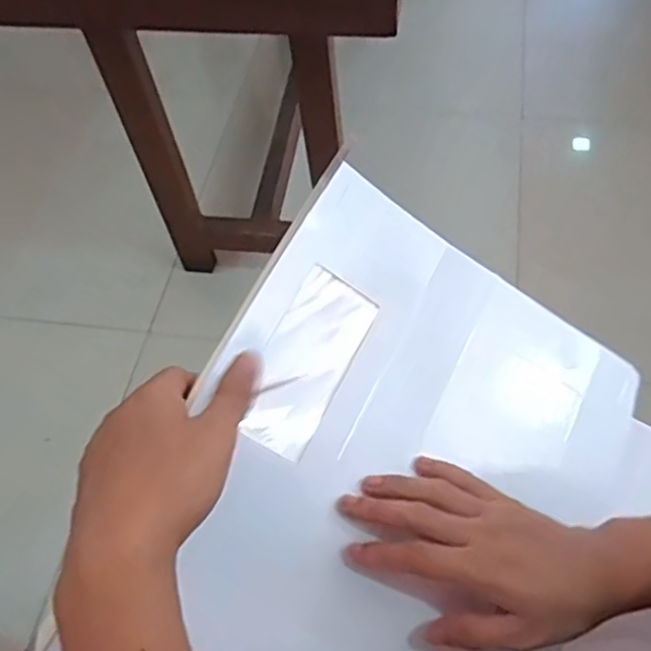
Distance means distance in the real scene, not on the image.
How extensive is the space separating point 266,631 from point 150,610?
0.554 feet

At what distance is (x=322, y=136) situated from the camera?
1158mm

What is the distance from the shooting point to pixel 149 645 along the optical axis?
0.810 feet

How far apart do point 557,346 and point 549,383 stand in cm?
3.8

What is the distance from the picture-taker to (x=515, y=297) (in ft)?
1.633

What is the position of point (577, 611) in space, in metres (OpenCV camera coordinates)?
(0.143, 0.161, 0.358)

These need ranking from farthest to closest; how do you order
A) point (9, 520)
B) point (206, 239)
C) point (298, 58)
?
point (206, 239), point (9, 520), point (298, 58)

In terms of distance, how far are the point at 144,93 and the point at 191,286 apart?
50.2cm

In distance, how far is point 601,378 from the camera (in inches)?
20.22

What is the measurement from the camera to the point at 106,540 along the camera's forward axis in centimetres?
26.7

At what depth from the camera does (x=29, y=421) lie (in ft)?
4.506

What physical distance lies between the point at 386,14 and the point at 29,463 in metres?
1.067

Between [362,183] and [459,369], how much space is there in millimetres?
183

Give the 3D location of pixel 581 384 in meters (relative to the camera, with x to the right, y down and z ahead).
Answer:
(0.210, 0.048, 0.522)

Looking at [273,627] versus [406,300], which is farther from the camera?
[406,300]

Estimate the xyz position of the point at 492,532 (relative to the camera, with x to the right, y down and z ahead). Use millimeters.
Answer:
(100, 123, 381)

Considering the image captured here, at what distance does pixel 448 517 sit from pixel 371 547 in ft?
0.164

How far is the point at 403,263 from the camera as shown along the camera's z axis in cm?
50.4

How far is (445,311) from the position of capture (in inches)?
20.63

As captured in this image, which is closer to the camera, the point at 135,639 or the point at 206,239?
the point at 135,639

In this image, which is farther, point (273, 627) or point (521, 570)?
point (273, 627)

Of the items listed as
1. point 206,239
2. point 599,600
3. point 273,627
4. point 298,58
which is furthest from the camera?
point 206,239

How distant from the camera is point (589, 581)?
0.358 meters
